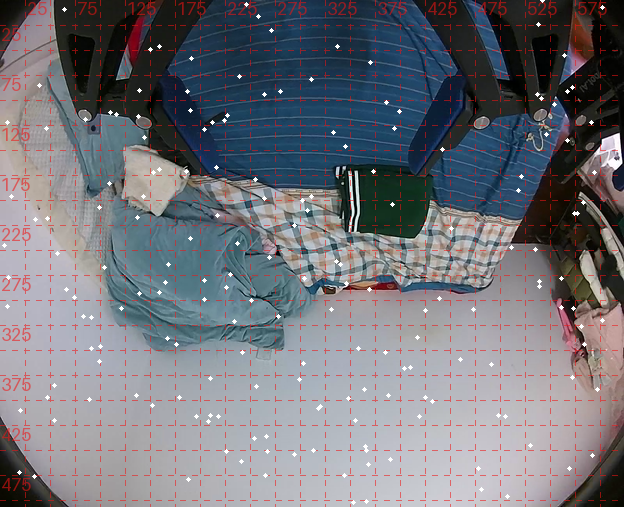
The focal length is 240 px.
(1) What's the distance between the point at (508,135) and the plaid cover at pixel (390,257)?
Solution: Around 588 millimetres.
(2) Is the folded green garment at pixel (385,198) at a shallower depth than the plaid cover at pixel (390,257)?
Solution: Yep.
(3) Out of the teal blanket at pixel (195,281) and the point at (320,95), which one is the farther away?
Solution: The teal blanket at pixel (195,281).
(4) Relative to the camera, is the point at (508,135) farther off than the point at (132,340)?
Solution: Nope.
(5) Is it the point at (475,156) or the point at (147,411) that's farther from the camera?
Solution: The point at (147,411).
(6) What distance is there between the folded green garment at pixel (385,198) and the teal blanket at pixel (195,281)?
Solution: Around 566 millimetres.
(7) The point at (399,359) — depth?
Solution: Around 880 millimetres.
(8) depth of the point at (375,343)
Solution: Around 935 millimetres.
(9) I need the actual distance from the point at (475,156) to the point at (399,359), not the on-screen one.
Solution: Around 803 millimetres.
